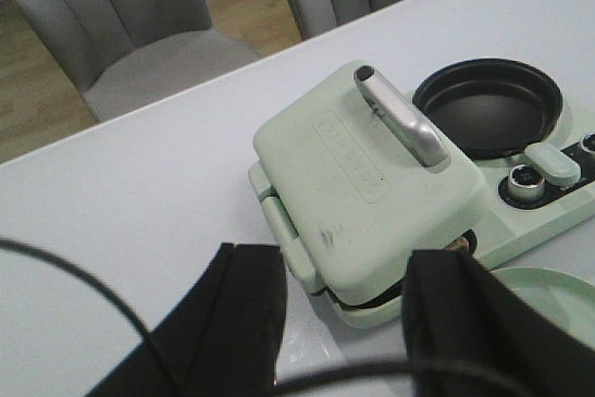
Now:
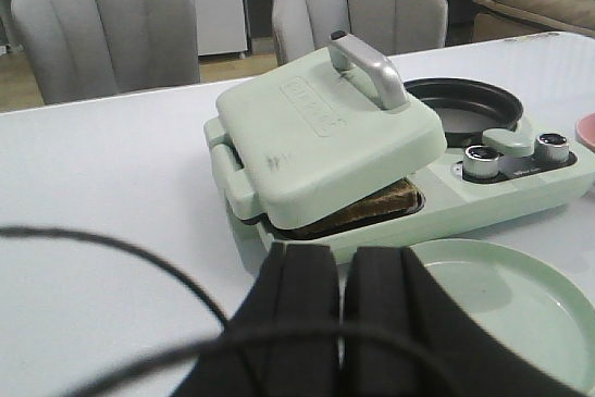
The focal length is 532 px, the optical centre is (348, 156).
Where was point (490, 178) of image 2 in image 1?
[536, 201]
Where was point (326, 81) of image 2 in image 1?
[359, 118]
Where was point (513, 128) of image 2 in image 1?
[554, 125]
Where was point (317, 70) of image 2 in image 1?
[346, 101]
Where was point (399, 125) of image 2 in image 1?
[443, 188]
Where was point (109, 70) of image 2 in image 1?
[120, 28]
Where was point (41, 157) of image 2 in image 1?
[98, 198]
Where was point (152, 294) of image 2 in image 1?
hidden
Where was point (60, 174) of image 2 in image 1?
[121, 219]
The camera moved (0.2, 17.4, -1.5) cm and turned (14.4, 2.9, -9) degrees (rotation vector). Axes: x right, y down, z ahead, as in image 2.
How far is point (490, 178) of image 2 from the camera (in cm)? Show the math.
Match in image 1: (536, 201)
Lens distortion: small
Corrected for the turn = (536, 201) rotated by (-14.4, -2.9, 9) degrees = (496, 368)
Disparity in y = 368 - 178 = 190 px
Pixels from centre = 368 - 156 = 212 px
Depth = (focal length * move down - pixels from centre * move ahead) / disparity = (532 * 17.4 - 212 * (-1.5)) / 190 = (9256.8 - (-318)) / 190 = 9574.8 / 190 = 50.4 cm
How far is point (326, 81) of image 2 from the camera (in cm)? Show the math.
Match in image 1: (359, 118)
Lens distortion: small
Corrected for the turn = (359, 118) rotated by (-14.4, -2.9, 9) degrees = (327, 252)
Disparity in y = 252 - 81 = 171 px
Pixels from centre = 252 - 156 = 96 px
Depth = (focal length * move down - pixels from centre * move ahead) / disparity = (532 * 17.4 - 96 * (-1.5)) / 171 = (9256.8 - (-144)) / 171 = 9400.8 / 171 = 55.0 cm
